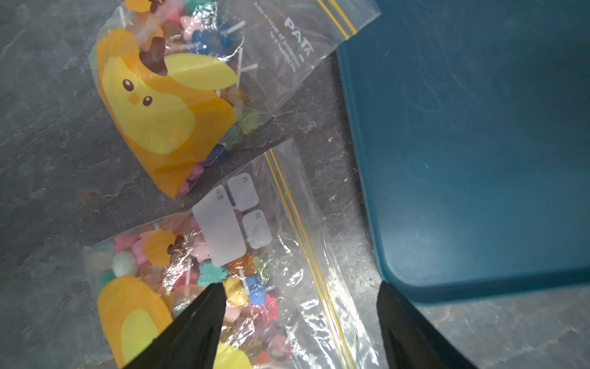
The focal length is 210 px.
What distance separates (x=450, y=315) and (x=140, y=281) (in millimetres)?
252

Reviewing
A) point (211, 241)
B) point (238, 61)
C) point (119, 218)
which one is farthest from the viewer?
point (119, 218)

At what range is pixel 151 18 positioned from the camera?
6.21 inches

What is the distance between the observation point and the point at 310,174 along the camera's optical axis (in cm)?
18.1

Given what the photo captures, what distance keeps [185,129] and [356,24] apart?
0.133 meters

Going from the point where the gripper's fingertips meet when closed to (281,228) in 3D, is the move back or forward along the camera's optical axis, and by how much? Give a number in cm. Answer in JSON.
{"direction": "forward", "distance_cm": 8.8}

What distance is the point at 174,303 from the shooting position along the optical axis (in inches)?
6.44

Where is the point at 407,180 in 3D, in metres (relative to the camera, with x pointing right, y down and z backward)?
(0.090, 0.001, -0.170)

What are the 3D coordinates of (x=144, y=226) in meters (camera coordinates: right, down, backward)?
(-0.136, 0.039, -0.182)

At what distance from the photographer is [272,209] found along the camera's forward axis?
0.183 metres

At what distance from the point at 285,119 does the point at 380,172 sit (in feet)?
0.302

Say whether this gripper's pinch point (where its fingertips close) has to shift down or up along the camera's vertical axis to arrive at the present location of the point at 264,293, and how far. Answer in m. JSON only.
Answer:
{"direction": "down", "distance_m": 0.042}

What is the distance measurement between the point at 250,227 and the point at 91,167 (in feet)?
0.569

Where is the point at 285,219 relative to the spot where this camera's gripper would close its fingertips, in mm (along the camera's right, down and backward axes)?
(-11, -17, -87)

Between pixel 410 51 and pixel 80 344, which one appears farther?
pixel 80 344

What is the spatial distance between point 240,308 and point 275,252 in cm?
5.2

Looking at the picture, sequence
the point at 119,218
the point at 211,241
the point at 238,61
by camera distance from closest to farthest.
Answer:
1. the point at 238,61
2. the point at 211,241
3. the point at 119,218

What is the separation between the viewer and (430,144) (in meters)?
0.168

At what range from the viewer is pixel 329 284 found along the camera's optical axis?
0.584 ft

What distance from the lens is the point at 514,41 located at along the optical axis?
0.162 m

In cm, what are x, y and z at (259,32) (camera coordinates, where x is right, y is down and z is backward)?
(-2.6, -9.1, -13.7)

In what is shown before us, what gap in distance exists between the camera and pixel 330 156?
0.589 ft

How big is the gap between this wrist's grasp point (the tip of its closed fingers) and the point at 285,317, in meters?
0.108

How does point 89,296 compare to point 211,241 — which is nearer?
point 211,241

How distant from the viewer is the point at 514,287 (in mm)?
157

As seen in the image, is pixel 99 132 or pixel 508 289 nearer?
pixel 508 289

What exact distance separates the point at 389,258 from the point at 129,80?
9.35 inches
